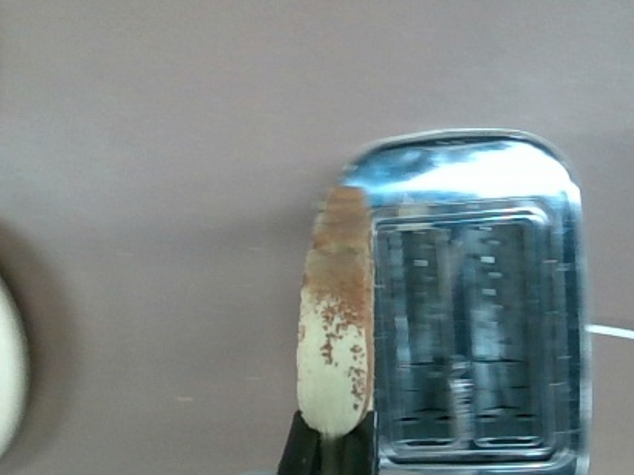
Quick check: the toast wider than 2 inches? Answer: No
